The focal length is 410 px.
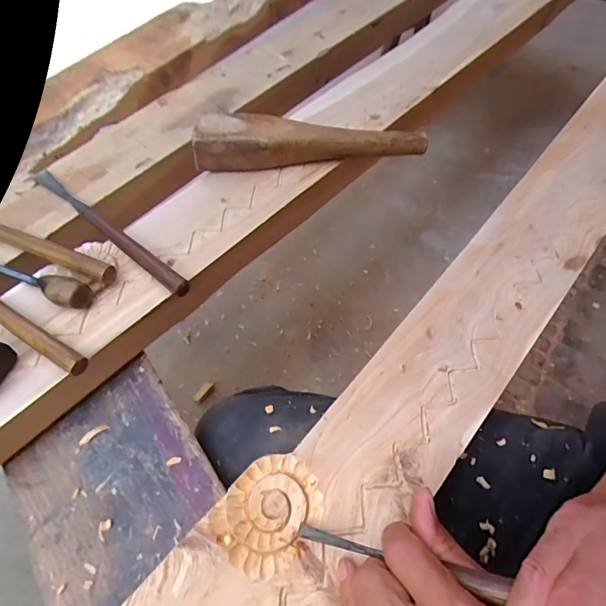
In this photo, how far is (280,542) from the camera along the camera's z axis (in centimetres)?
29.1

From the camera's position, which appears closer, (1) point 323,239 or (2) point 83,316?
(2) point 83,316

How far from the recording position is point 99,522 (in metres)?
0.340

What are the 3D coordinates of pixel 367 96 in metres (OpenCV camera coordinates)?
(0.091, -0.289, 0.577)

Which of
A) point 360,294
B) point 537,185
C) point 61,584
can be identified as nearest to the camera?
point 61,584

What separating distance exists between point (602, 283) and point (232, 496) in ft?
4.468

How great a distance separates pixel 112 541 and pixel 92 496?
0.042m

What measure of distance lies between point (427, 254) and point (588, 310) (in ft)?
1.595

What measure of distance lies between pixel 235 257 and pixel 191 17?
543 millimetres

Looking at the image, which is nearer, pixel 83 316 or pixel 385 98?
pixel 83 316

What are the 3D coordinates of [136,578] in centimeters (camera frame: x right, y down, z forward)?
(-12.9, 21.4, 32.0)

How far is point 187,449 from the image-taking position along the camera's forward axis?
378 millimetres

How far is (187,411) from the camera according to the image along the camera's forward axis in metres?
0.960

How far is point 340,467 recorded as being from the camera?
0.320 m

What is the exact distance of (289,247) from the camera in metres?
1.213

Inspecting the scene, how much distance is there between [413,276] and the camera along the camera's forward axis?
1.218 m

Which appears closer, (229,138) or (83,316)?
(83,316)

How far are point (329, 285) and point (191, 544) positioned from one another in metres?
0.926

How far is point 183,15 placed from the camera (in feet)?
2.381

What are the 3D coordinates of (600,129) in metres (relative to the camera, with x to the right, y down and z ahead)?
(0.441, -0.256, 0.609)

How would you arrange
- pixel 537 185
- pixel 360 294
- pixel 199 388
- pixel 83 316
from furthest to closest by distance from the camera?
pixel 360 294 > pixel 199 388 > pixel 537 185 > pixel 83 316

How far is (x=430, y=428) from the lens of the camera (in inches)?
13.48

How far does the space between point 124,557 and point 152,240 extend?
0.952 feet
